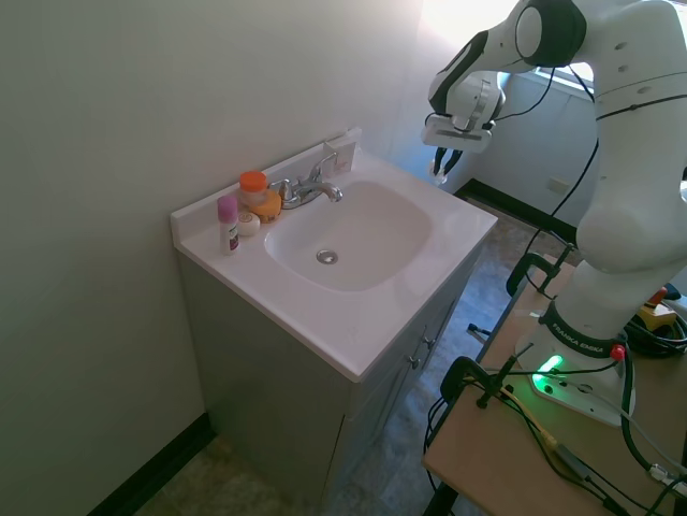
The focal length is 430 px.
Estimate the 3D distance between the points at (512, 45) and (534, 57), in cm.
4.6
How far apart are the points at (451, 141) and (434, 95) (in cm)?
21.5
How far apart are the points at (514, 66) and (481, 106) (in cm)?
17.4
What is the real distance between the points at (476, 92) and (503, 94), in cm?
7.2
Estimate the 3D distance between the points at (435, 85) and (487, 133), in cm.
26.3
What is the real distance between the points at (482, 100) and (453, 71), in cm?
11.3
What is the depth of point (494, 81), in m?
1.010
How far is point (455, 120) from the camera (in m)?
1.138
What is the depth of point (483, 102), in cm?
100.1
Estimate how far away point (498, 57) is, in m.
0.832
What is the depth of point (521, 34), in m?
0.783
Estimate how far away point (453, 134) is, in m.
1.185
